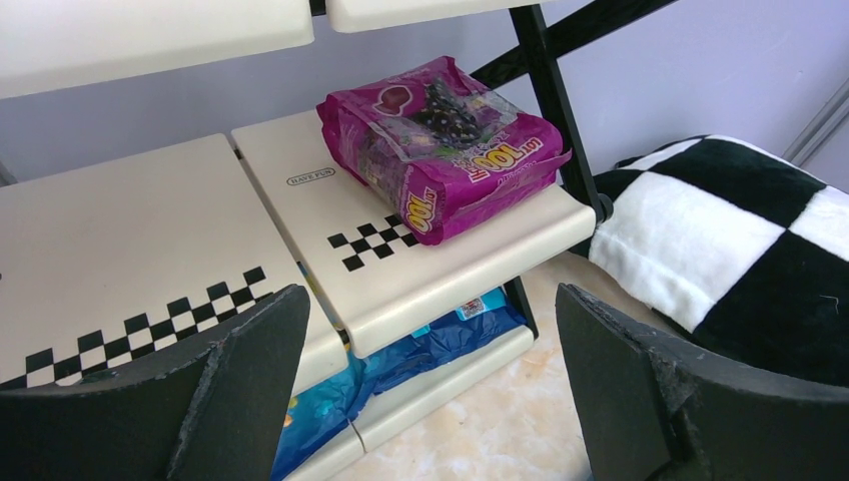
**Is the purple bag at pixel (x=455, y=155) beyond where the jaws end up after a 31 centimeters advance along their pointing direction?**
No.

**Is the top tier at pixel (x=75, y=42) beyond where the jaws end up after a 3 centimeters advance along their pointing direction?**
No.

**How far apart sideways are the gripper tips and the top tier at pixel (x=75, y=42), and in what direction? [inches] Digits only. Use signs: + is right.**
-3.1

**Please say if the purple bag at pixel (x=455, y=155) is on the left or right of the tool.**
right

